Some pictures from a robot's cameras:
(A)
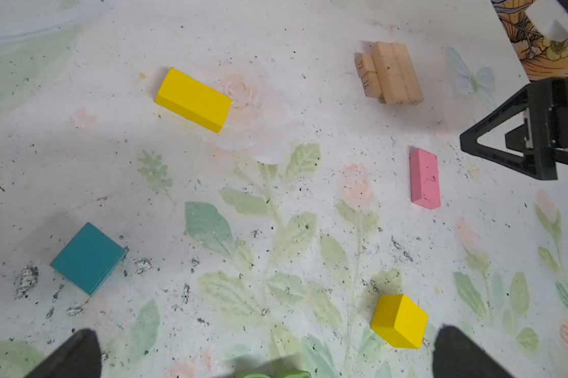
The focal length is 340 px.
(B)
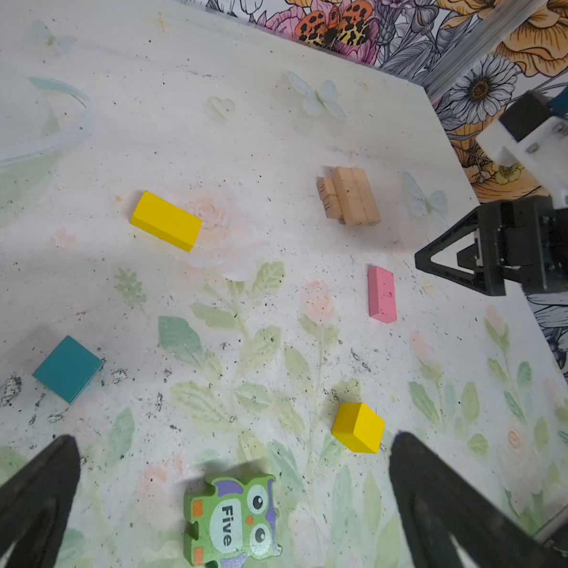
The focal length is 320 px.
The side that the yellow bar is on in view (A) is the left.
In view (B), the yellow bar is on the left.
